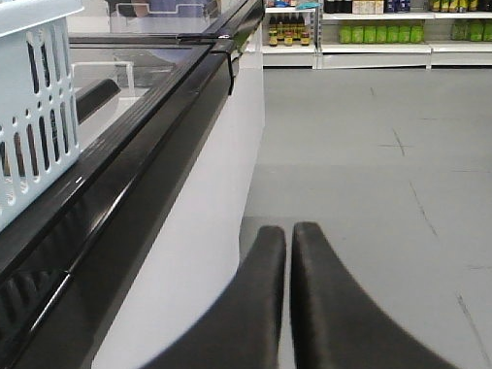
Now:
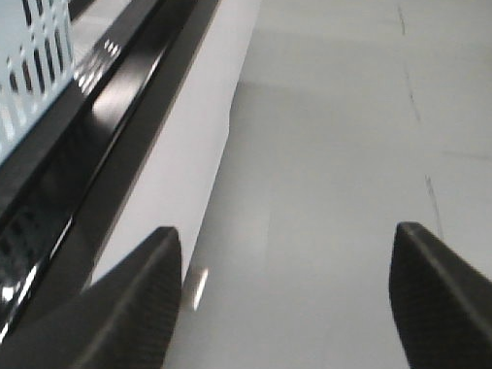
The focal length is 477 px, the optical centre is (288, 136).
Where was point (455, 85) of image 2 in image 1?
[465, 196]
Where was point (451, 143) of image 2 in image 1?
[474, 253]
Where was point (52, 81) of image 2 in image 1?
[57, 157]
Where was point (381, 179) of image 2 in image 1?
[408, 298]
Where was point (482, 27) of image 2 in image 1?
[479, 141]
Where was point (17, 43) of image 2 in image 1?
[24, 105]
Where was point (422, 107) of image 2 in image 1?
[436, 220]
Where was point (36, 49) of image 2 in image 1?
[42, 117]
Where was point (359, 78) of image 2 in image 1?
[367, 198]
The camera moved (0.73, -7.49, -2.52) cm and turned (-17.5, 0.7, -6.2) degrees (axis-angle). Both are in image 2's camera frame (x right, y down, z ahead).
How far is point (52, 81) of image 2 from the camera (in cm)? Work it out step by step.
Match in image 1: (57, 157)
Lens distortion: small
With the camera's turn undone = (57, 157) rotated by (17.5, -0.7, 6.2) degrees = (47, -19)
Shift in y = -19 - 81 = -100 px
Pixels from centre = -19 - 136 = -155 px
Depth = (focal length * move down - pixels from centre * move ahead) / shift = (477 * (-7.49) - (-155) * (-2.52)) / (-100) = (-3572.73 - 390.6) / (-100) = -3963.33 / (-100) = 39.6 cm
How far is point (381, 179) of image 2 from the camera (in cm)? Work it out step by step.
Match in image 1: (408, 298)
Lens distortion: small
With the camera's turn undone = (408, 298) rotated by (17.5, -0.7, 6.2) degrees = (386, 157)
Shift in y = 157 - 179 = -22 px
Pixels from centre = 157 - 136 = 21 px
Depth = (focal length * move down - pixels from centre * move ahead) / shift = (477 * (-7.49) - 21 * (-2.52)) / (-22) = (-3572.73 - (-52.92)) / (-22) = -3519.81 / (-22) = 160.0 cm
